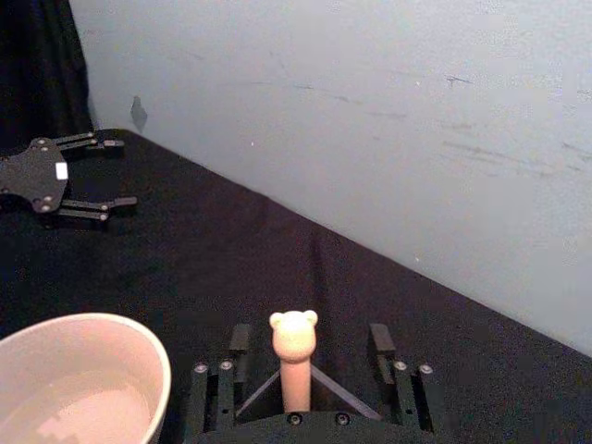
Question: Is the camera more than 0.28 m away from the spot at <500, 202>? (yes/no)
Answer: yes

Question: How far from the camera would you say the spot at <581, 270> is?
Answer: 33.3 cm

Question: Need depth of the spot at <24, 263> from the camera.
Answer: 42.2 cm

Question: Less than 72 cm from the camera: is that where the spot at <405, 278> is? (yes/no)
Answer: yes

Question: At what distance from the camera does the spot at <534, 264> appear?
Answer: 35.8 cm

